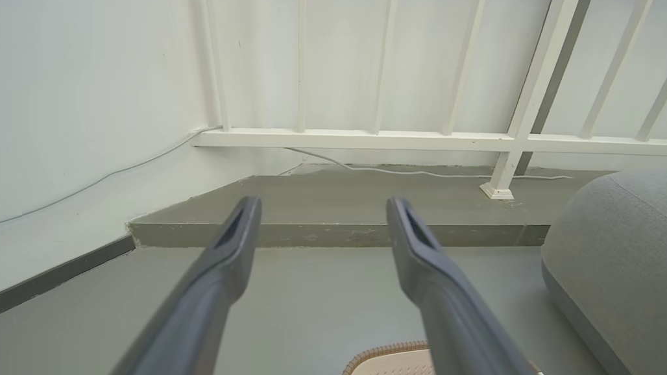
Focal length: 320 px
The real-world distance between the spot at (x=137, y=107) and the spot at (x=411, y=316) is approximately 71.8 centimetres.
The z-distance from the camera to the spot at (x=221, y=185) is 89.9 centimetres.
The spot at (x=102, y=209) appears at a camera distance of 66.1 centimetres.
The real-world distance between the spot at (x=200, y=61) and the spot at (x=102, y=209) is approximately 39.8 centimetres.
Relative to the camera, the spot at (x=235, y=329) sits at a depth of 59.4 centimetres.
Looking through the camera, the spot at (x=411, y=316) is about 65.2 centimetres away.
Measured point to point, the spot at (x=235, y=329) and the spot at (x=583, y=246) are 65.4 centimetres apart.
